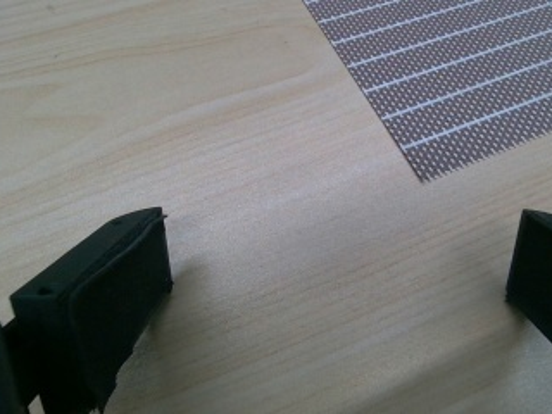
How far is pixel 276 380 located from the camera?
8.9 centimetres

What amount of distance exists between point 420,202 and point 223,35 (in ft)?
0.32

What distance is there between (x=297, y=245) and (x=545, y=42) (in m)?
0.12

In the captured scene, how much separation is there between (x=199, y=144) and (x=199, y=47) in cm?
4.5

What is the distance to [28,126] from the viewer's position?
13.1cm

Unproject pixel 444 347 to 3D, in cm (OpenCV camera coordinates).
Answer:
(4.1, 3.5, 8.9)

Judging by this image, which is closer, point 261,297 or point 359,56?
point 261,297

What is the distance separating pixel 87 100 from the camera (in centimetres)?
13.4

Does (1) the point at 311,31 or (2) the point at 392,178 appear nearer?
(2) the point at 392,178

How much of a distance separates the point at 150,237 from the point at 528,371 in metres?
0.09

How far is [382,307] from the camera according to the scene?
0.309 ft

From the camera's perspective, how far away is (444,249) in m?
0.10

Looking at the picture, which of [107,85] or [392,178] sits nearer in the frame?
[392,178]

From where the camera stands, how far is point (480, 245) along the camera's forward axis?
0.10 m

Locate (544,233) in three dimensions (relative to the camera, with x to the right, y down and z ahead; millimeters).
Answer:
(55, 5, 72)

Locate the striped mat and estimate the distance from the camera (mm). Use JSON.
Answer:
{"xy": [492, 69], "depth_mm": 127}

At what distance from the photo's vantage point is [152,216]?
0.282 feet

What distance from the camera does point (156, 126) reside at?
12.7 cm
